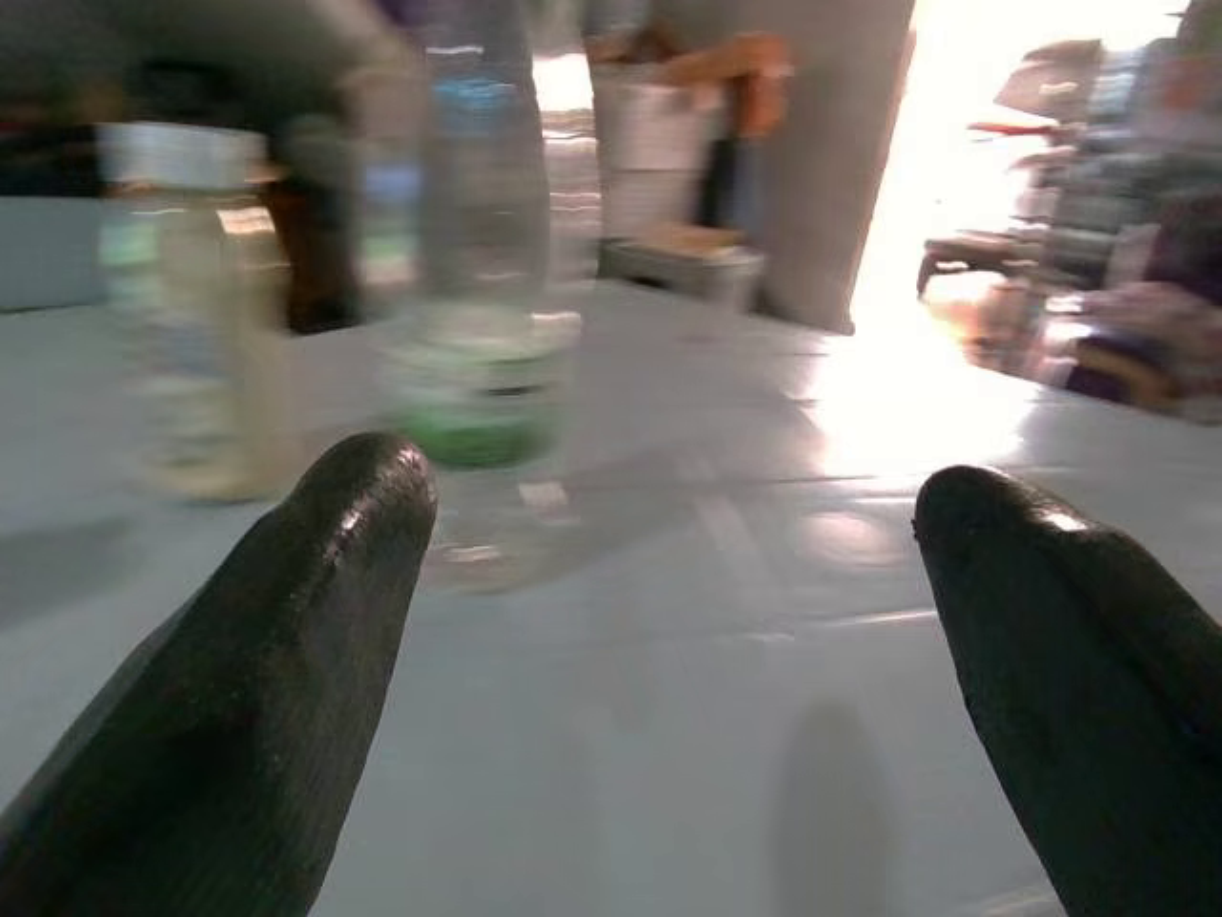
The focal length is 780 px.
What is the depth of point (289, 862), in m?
0.064
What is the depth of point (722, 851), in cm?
17.5
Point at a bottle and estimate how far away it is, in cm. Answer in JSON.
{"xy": [197, 272], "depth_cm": 26.7}
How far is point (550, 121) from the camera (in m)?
0.224
